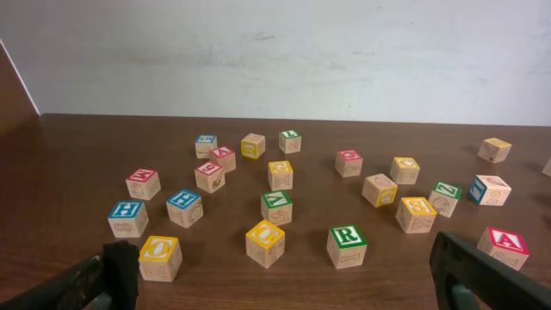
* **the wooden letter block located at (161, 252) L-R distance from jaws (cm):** left 10.9
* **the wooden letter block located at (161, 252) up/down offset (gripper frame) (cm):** down 13.0
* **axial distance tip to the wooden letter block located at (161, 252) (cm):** 12.9
